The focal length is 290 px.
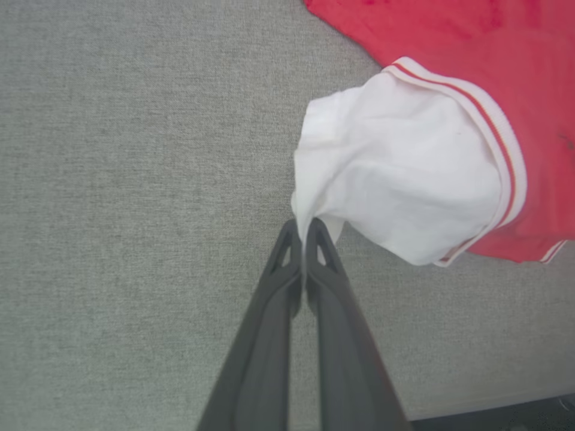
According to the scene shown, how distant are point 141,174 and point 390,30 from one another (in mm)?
174

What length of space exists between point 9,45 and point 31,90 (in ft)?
0.118

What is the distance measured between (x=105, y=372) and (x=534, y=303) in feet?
0.846

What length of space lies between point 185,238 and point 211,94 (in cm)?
8.3

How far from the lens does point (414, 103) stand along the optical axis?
0.425 feet

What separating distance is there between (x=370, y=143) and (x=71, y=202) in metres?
0.159

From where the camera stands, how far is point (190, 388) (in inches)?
6.44

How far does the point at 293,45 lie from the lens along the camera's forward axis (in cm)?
17.5

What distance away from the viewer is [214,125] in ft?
0.552

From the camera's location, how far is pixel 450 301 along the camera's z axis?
0.170 m

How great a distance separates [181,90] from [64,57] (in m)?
0.072

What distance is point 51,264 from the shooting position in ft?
0.530

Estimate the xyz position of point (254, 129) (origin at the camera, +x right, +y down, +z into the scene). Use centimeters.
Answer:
(-1.9, -5.0, 16.8)

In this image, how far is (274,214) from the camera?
0.166 metres

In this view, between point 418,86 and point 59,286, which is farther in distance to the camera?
point 59,286

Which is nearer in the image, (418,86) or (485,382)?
(418,86)

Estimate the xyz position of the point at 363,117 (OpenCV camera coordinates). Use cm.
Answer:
(3.4, -4.5, 12.9)

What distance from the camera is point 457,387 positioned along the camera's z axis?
0.171 metres

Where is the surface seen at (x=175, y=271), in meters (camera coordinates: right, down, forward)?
(-0.060, 0.030, 0.164)

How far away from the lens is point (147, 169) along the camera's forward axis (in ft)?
0.543

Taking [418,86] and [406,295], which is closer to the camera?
[418,86]
